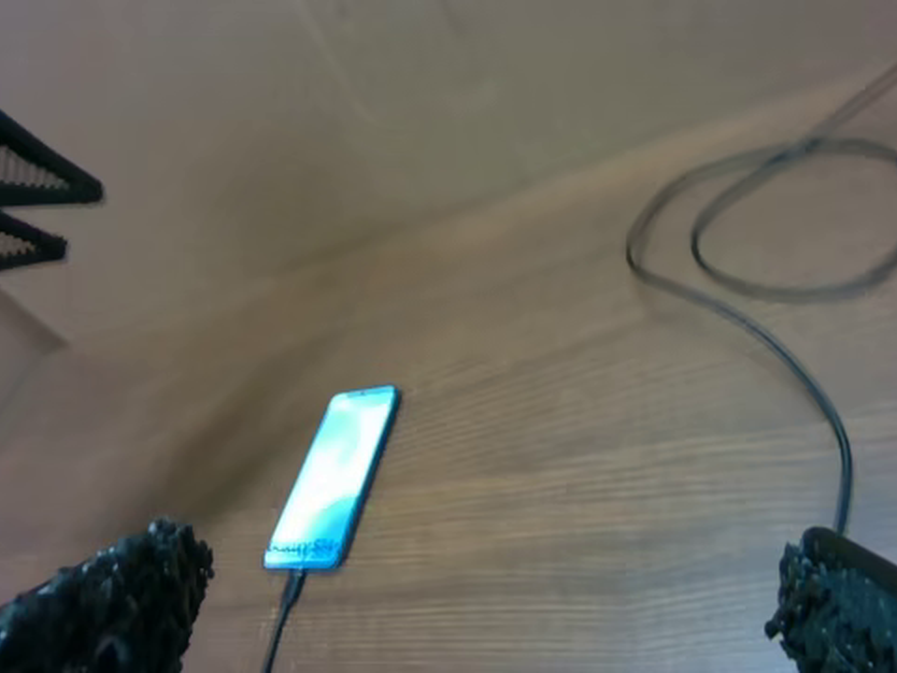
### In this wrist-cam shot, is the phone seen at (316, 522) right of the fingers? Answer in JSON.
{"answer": false}

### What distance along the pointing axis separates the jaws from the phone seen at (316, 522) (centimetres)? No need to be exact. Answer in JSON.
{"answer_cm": 28}

